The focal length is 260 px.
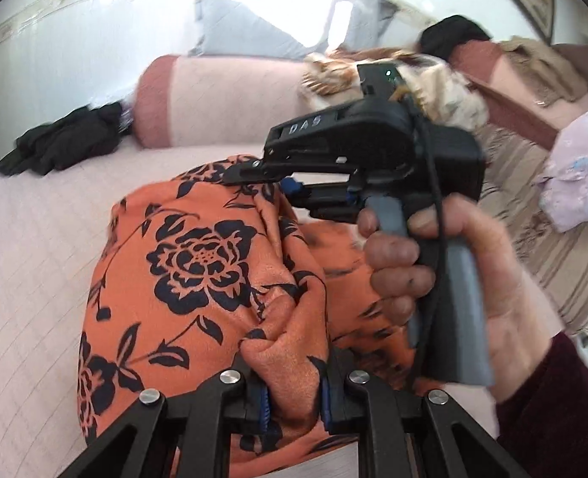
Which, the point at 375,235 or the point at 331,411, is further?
the point at 375,235

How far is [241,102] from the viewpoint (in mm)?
532

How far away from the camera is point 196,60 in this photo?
0.500 metres

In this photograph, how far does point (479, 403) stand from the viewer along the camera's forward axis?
184 millimetres

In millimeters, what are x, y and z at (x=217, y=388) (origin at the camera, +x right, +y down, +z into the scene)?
(-23, 45, 66)

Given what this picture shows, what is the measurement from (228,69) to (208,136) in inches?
6.88

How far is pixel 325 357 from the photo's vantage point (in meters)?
0.086

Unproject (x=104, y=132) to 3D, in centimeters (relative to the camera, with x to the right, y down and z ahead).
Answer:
(-38.6, -23.0, 39.5)

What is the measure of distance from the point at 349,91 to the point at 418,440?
627 mm

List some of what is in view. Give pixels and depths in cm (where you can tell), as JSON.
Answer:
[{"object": "pale pink quilted bed", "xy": [24, 266]}, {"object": "pink bolster", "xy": [215, 100], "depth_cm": 51.0}, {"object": "striped blanket", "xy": [555, 257]}, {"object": "black garment", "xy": [62, 142]}]

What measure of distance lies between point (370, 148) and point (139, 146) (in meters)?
0.578

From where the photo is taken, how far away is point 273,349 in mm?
78

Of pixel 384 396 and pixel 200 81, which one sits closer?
pixel 384 396

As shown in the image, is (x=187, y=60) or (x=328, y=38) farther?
(x=328, y=38)

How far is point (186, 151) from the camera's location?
0.501 metres

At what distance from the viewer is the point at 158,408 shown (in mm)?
54

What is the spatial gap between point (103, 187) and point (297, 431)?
464 mm

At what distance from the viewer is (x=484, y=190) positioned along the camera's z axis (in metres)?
0.517
